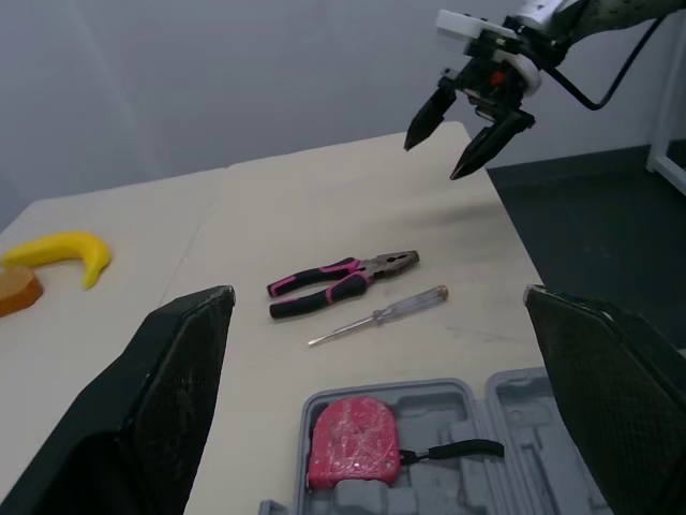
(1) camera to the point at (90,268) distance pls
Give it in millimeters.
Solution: The depth is 526 millimeters.
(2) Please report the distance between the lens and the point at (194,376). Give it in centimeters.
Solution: Maybe 7.4 centimeters.
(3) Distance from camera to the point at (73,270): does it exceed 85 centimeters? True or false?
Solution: False
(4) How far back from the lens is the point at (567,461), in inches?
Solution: Somewhere near 9.5 inches.
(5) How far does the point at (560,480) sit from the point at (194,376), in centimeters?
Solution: Close to 23.9 centimeters.
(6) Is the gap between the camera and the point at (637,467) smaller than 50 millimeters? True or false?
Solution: False
